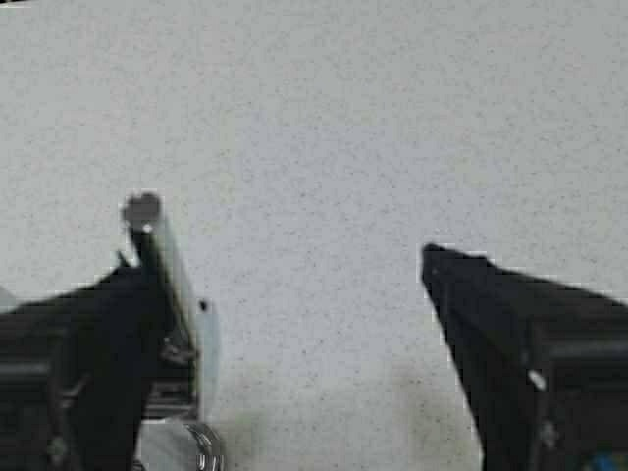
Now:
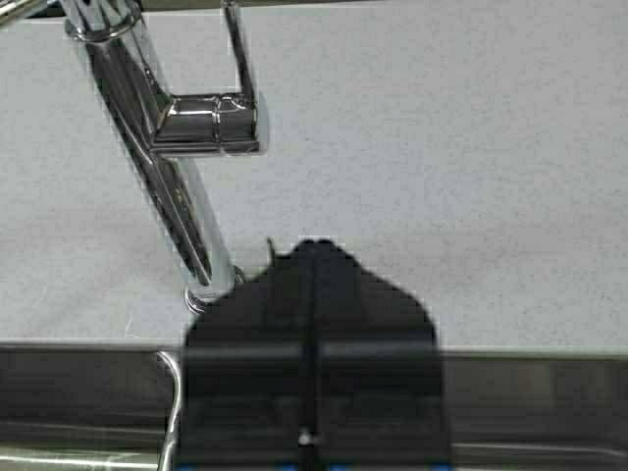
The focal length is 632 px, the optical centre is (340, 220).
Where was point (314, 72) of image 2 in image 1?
[234, 103]
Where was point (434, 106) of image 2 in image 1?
[410, 155]
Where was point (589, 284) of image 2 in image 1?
out of view
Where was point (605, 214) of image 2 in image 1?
out of view
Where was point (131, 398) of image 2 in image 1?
out of view
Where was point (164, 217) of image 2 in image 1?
out of view
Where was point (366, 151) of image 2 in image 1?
[315, 241]
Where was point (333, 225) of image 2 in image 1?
[272, 381]
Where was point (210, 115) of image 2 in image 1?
out of view
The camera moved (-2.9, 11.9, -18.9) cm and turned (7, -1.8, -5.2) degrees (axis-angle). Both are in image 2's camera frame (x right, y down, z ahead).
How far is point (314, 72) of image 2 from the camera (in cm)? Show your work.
Match in image 1: (234, 103)
Lens distortion: small
Without the rotation = (234, 103) rotated by (-7, 1.8, 5.2) degrees = (263, 174)
Parallax in y = 174 − 72 = 102 px
Pixels from centre = 174 − 220 = -46 px
Depth = (focal length × move down − pixels from centre × move ahead) / parallax = (632 × 11.9 − (-46) × (-18.9)) / 102 = (7520.8 − 869.4) / 102 = 6651.4 / 102 = 65.2 cm
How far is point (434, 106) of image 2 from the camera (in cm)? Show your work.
Match in image 1: (410, 155)
Lens distortion: small
Without the rotation = (410, 155) rotated by (-7, 1.8, 5.2) degrees = (432, 240)
Parallax in y = 240 − 106 = 134 px
Pixels from centre = 240 − 220 = 20 px
Depth = (focal length × move down − pixels from centre × move ahead) / parallax = (632 × 11.9 − 20 × (-18.9)) / 134 = (7520.8 − (-378)) / 134 = 7898.8 / 134 = 58.9 cm
